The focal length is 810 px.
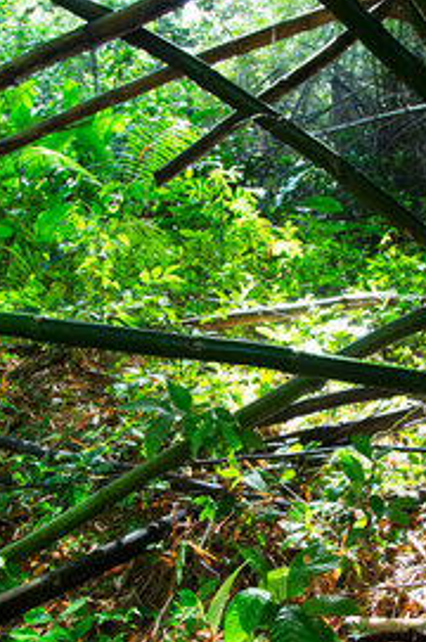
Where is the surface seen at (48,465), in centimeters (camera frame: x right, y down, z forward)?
(-39, 34, 193)

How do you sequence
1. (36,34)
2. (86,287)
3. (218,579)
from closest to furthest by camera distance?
(218,579)
(86,287)
(36,34)

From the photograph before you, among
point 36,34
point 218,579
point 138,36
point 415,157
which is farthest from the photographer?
point 36,34

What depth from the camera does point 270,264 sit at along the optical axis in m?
3.69

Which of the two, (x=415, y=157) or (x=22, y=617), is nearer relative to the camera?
(x=22, y=617)

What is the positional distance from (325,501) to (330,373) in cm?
75

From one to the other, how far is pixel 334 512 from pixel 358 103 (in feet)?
16.3

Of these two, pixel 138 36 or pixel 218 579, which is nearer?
pixel 138 36

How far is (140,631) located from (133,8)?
109cm

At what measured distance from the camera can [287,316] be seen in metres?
2.37

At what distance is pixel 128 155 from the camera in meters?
4.07

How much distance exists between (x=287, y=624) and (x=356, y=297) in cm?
131

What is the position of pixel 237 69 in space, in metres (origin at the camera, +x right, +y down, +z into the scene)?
(0.23, -2.20, 7.49)

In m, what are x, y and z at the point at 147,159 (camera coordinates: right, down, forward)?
(-0.30, -0.75, 4.01)

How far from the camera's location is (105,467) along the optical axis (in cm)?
185

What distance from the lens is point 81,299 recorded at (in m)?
2.93

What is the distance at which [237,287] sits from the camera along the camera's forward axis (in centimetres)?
328

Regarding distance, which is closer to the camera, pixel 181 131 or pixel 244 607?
pixel 244 607

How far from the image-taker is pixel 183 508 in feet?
5.74

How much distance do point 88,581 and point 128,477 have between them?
541 millimetres

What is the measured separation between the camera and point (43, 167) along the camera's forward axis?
405cm

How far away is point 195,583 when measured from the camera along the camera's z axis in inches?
63.9

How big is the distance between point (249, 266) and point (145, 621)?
222 centimetres
